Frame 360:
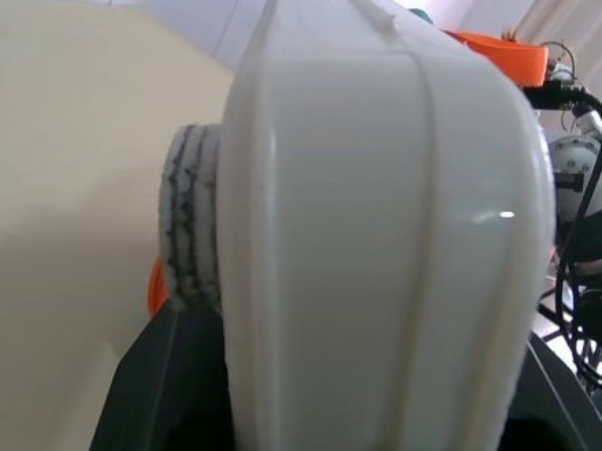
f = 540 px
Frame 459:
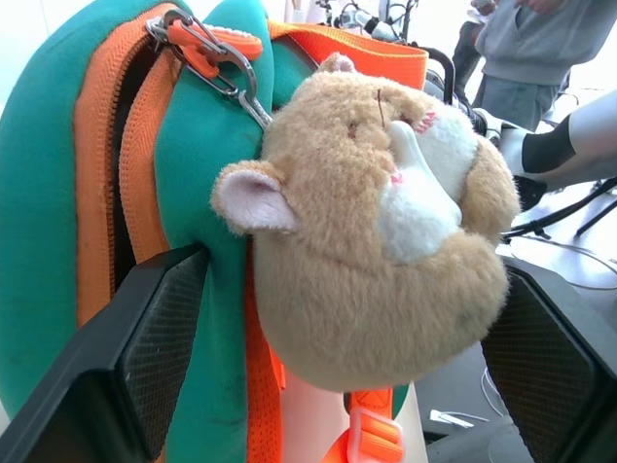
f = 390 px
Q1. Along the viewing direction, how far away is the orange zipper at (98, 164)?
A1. 9.4 centimetres

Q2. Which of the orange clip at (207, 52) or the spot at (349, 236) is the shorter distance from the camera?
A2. the spot at (349, 236)

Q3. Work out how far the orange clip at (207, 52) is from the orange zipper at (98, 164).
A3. 4.0 centimetres

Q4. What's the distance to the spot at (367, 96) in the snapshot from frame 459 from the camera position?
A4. 8.9 centimetres

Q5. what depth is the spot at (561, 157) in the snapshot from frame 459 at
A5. 29.4 centimetres

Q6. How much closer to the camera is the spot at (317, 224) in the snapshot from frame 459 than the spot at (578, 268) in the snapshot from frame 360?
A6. 33.3 centimetres

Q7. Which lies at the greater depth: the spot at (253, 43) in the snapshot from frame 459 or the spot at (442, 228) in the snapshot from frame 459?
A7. the spot at (253, 43) in the snapshot from frame 459

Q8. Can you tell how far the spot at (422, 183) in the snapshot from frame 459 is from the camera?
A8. 8.3 centimetres

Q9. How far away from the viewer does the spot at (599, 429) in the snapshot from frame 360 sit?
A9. 6.5 centimetres

